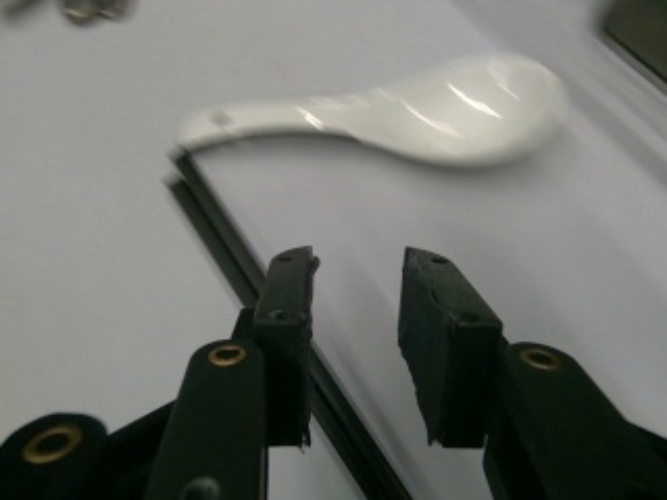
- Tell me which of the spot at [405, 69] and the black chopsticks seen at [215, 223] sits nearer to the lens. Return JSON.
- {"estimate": "black chopsticks seen at [215, 223]"}
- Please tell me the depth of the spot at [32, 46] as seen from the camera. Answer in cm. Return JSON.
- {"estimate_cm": 20.4}
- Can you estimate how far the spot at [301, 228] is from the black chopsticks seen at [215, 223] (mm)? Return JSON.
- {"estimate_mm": 31}
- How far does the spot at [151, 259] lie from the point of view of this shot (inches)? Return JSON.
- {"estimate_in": 6.1}
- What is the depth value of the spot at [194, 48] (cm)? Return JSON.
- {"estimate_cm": 19.8}
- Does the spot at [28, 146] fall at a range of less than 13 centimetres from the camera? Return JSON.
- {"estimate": false}
